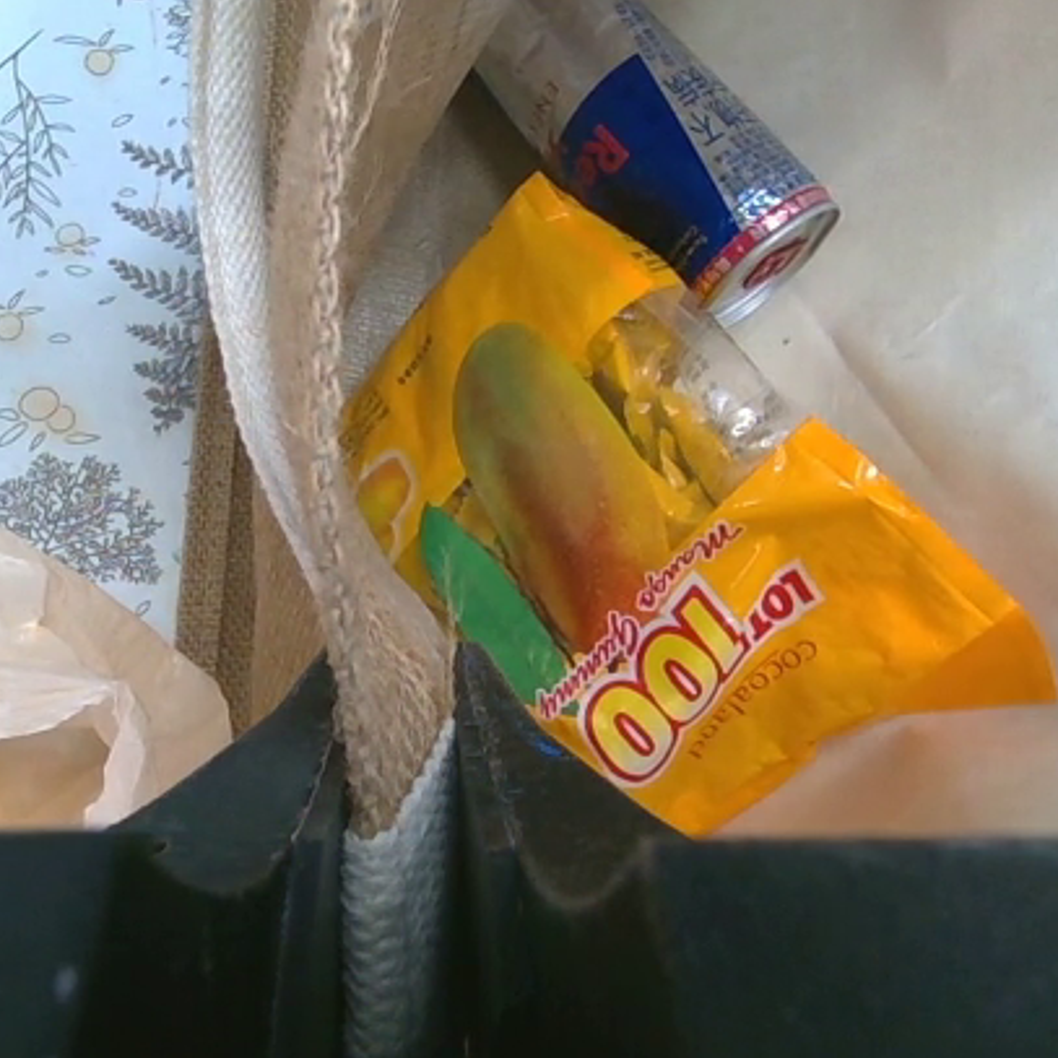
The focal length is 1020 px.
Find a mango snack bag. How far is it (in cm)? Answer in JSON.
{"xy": [705, 591], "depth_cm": 22.7}
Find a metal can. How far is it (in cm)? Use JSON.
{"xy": [635, 126], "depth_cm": 28.4}
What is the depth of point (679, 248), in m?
0.282
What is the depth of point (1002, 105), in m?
0.272
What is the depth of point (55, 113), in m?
0.305
